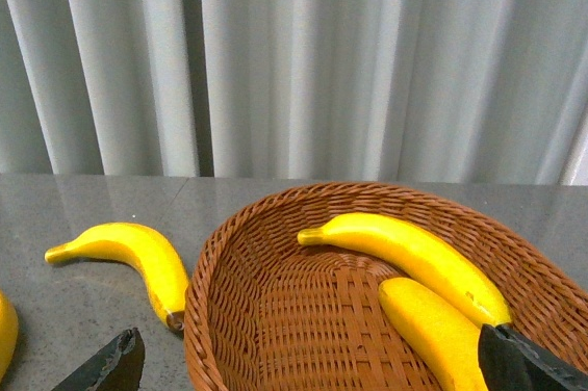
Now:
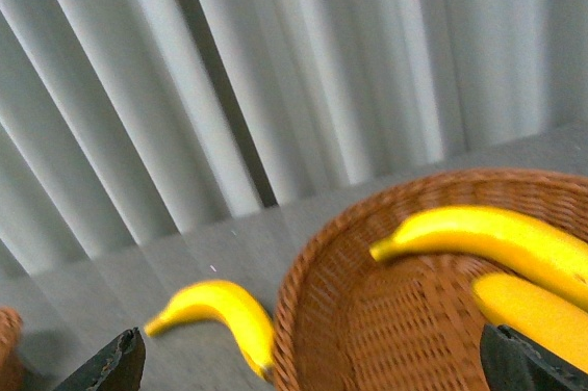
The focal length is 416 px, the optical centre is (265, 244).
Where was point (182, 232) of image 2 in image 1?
[108, 175]
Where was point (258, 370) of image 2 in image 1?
[163, 316]
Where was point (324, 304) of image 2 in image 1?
[243, 269]
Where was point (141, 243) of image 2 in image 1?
[58, 173]
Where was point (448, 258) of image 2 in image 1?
[363, 259]
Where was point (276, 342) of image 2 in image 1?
[192, 287]
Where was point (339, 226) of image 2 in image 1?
[276, 203]
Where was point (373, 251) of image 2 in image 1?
[299, 235]
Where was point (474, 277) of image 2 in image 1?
[382, 279]
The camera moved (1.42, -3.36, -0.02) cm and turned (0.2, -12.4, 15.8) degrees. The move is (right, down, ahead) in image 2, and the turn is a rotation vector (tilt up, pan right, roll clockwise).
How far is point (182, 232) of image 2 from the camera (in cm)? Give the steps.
In image 1: (108, 175)
Lens distortion: small
Corrected for the turn = (108, 175) rotated by (-0.2, 12.4, -15.8) degrees = (192, 211)
Parallax in y = 211 - 232 = -21 px
Pixels from centre = 211 - 244 = -33 px
Depth = (focal length * move down - pixels from centre * move ahead) / parallax = (416 * (-3.36) - (-33) * (-0.02)) / (-21) = (-1397.76 - 0.66) / (-21) = -1398.42 / (-21) = 66.6 cm
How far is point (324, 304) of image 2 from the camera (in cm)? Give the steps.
In image 1: (243, 269)
Lens distortion: small
Corrected for the turn = (243, 269) rotated by (-0.2, 12.4, -15.8) degrees = (341, 263)
Parallax in y = 263 - 304 = -41 px
Pixels from centre = 263 - 244 = 19 px
Depth = (focal length * move down - pixels from centre * move ahead) / parallax = (416 * (-3.36) - 19 * (-0.02)) / (-41) = (-1397.76 - (-0.38)) / (-41) = -1397.38 / (-41) = 34.1 cm
